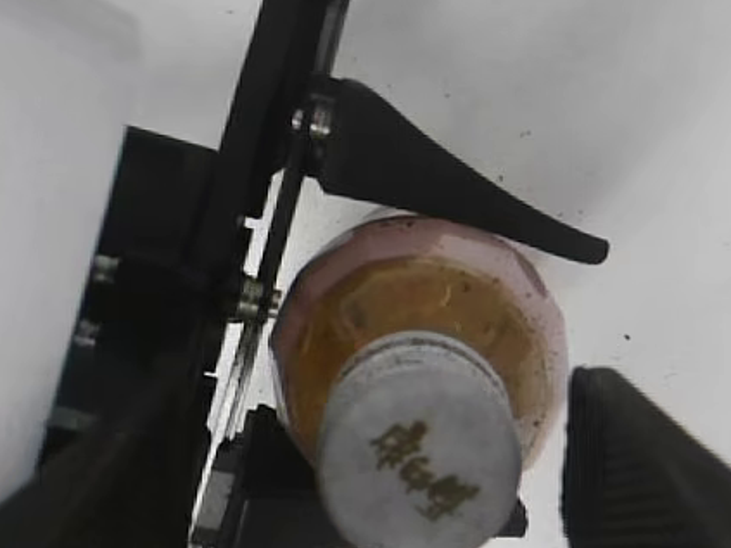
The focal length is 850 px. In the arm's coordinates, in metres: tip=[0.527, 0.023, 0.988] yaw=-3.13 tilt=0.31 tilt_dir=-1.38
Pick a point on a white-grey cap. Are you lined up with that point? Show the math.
White-grey cap: pixel (417, 455)
Going straight down, the gripper lands at: (382, 429)
Gap right in the image ≈ 0.006 m
Gap up in the image ≈ -0.003 m
Image right, in the arm's axes = (cos(yaw), sin(yaw)) = (cos(-3.13), sin(-3.13)) = (-1.000, -0.012)
Image up, in the arm's axes = (-sin(yaw), cos(yaw)) = (0.012, -1.000)
Move = gap right × image right + gap up × image up = 0.006 × (-1.000, -0.012) + (-0.003) × (0.012, -1.000) = (-0.006, 0.003) m
Target = tip + move = (0.527, 0.023) + (-0.006, 0.003) = (0.521, 0.026) m
Length of the move = √((-0.006)² + 0.003²) = 0.007 m
Lined up (within 0.02 m)? 0.007 < 0.02, so yes
